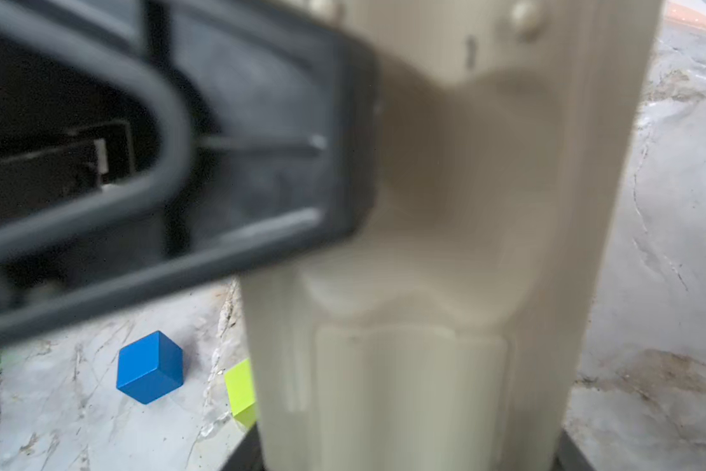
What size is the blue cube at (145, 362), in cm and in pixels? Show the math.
Actual span ≈ 4.1 cm
Opposite edges: (135, 341), (162, 395)
Span in pixels = √((162 − 135)² + (395 − 341)²) = 60 px
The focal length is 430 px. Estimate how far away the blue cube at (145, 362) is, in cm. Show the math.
Depth = focal length × actual span ÷ span in pixels = 430 × 4.1 ÷ 60 = 29.4 cm
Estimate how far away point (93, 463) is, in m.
0.289
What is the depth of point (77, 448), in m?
0.299
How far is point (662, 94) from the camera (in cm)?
41.1
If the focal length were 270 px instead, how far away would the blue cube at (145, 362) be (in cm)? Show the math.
Depth = focal length × actual span ÷ span in pixels = 270 × 4.1 ÷ 60 = 18.4 cm
